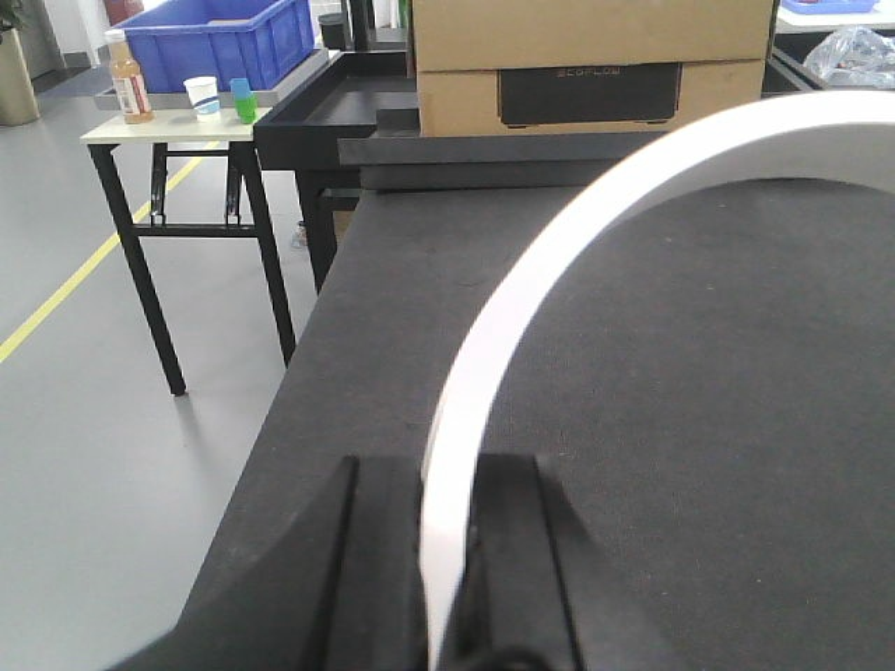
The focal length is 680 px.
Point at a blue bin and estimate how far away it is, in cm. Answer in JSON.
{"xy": [225, 37], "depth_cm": 150.3}
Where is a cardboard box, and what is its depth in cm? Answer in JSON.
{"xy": [586, 62], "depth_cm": 92.1}
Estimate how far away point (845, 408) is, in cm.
56.6
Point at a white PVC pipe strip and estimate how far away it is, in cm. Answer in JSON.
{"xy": [561, 236], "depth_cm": 10.9}
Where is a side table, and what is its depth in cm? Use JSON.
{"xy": [139, 127], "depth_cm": 149.9}
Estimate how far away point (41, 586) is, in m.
1.361
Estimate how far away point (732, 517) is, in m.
0.478
